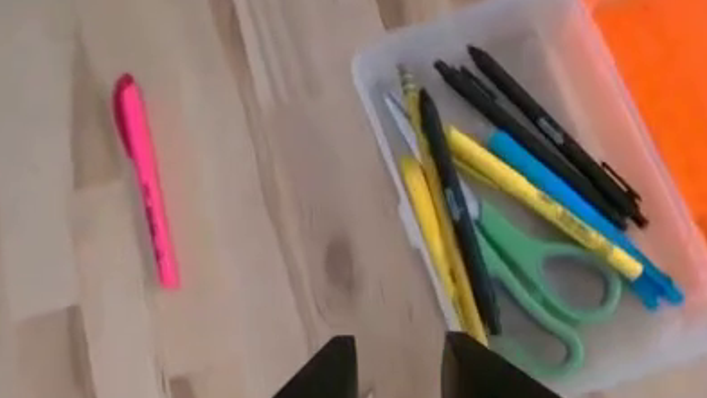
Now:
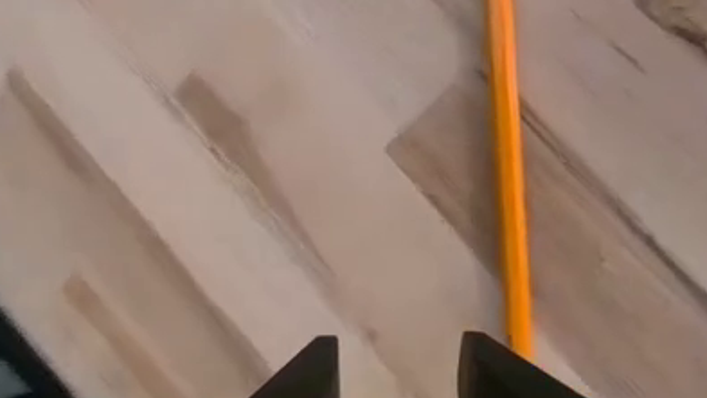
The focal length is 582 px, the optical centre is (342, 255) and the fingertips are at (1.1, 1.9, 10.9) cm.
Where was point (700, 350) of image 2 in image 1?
out of view
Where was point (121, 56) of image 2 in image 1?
[151, 343]
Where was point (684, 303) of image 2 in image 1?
out of view
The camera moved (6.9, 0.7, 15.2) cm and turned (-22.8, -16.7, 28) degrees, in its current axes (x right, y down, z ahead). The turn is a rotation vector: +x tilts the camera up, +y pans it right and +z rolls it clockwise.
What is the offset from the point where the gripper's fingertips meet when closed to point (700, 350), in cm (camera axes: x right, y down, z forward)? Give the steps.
Match in image 1: out of view, so can't triangulate
Depth by eye ≈ 16.2 cm
Right of the camera = (x - centre x) × depth / focal length = (700 - 342) × 16.2 / 582 = 10.0 cm
Down from the camera = (y - centre y) × depth / focal length = (350 - 255) × 16.2 / 582 = 2.6 cm
From the fingertips = (right, down, depth) - fingertips = (10.0, 2.6, 16.2) - (1.1, 1.9, 10.9) = (8.9, 0.7, 5.3) cm
Between the fingers? no
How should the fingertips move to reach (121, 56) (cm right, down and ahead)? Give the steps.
Match in image 1: (151, 343)
Lens distortion: small
With the camera's turn undone = (151, 343) rotated by (22.8, 16.7, -28) degrees = (328, 153)
Parallax in x = 328 - 121 = 207 px
Pixels from centre = 328 - 342 = -14 px
Depth = (focal length × move right - pixels from centre × move ahead) / parallax = (582 × 6.9 - (-14) × 15.2) / 207 = (4015.8 - (-212.8)) / 207 = 4228.6 / 207 = 20.4 cm
Right of the camera = (x - centre x) × depth / focal length = (121 - 342) × 20.4 / 582 = -7.7 cm
Down from the camera = (y - centre y) × depth / focal length = (56 - 255) × 20.4 / 582 = -7.0 cm
From the fingertips = (right, down, depth) - fingertips = (-7.7, -7.0, 20.4) - (1.1, 1.9, 10.9) = (-8.8, -8.9, 9.5) cm
Between the fingers? no
